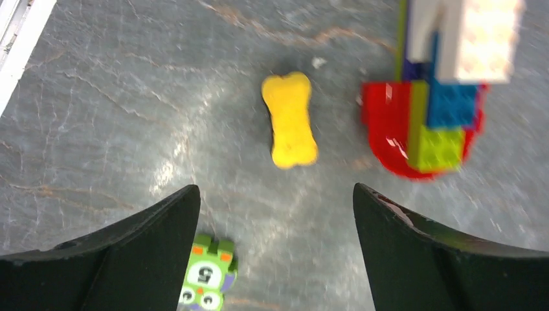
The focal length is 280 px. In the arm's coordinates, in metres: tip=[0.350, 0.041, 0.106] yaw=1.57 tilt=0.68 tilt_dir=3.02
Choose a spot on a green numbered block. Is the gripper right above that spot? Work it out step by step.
Green numbered block: pixel (206, 278)
Where the gripper would land: (266, 155)
Error right in the picture ~ -0.056 m
Error up in the picture ~ -0.106 m
Picture right, in the arm's axes = (cos(yaw), sin(yaw)) = (cos(1.57), sin(1.57)) = (0.001, 1.000)
Picture up, in the arm's axes = (-sin(yaw), cos(yaw)) = (-1.000, 0.001)
Move = error right * picture right + error up * picture up = -0.056 * (0.001, 1.000) + (-0.106) * (-1.000, 0.001) = (0.106, -0.056) m
Target = tip + move = (0.350, 0.041) + (0.106, -0.056) = (0.456, -0.015) m
Distance to move = sqrt(0.106**2 + (-0.056)**2) = 0.120 m
Lined up (within 0.02 m)? 0.120 >= 0.02, so no
